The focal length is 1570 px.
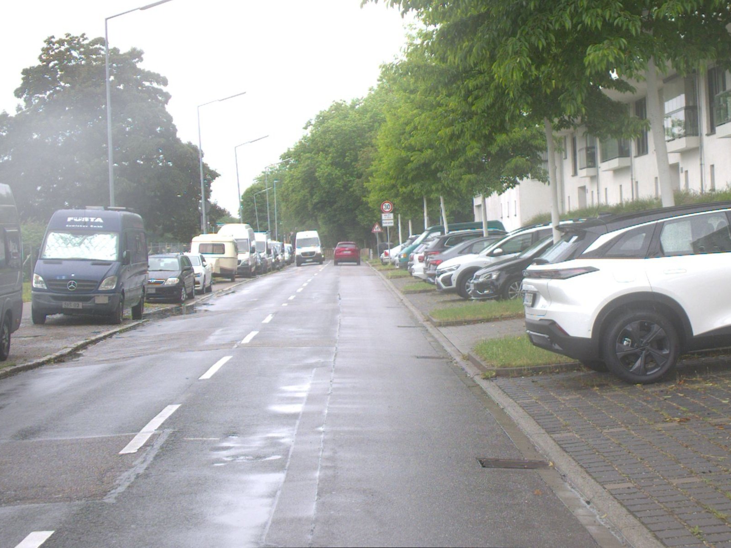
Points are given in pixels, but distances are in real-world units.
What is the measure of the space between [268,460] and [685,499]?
3.22 m

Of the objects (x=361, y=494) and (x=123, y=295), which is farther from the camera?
(x=123, y=295)

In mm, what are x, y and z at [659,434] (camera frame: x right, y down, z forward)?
(2178, 1178, 11563)

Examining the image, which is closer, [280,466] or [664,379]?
[280,466]

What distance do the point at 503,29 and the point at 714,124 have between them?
3674 cm

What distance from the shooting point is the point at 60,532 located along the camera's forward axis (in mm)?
8324

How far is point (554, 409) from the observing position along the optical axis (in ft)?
44.9

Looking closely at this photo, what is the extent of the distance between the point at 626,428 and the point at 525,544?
4461 mm

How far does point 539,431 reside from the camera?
1247 centimetres

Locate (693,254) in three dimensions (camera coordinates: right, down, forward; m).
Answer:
(3.13, -0.18, 14.92)

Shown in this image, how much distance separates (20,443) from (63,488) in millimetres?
2887

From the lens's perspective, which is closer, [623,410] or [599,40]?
[623,410]

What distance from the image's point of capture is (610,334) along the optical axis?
48.8 feet

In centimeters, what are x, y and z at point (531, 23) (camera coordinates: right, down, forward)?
(186, -279, 1751)

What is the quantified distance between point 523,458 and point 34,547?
4.29 metres

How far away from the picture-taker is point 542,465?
1087cm

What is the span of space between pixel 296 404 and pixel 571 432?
3064 mm

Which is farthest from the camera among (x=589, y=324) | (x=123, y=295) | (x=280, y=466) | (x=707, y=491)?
(x=123, y=295)

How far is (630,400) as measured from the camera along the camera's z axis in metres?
13.9

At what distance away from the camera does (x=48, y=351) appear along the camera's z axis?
25510 millimetres

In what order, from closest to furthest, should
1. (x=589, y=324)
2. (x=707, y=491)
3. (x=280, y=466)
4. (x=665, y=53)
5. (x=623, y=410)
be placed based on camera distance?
(x=707, y=491) → (x=280, y=466) → (x=623, y=410) → (x=589, y=324) → (x=665, y=53)

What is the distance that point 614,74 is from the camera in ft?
54.9

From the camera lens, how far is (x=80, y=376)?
19851 mm
